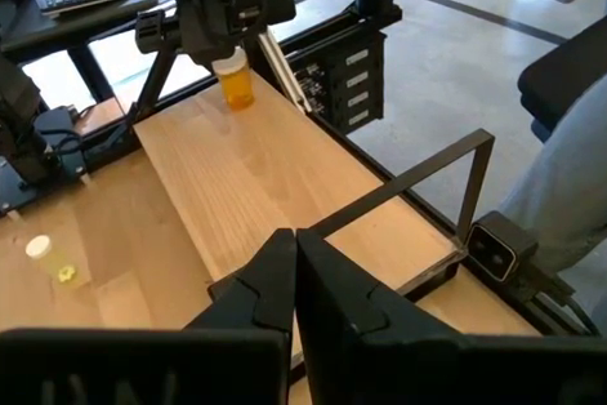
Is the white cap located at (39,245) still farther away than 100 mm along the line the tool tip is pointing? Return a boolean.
true
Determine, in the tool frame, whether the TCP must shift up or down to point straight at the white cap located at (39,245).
down
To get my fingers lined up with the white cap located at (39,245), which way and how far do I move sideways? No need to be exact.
left by 245 mm
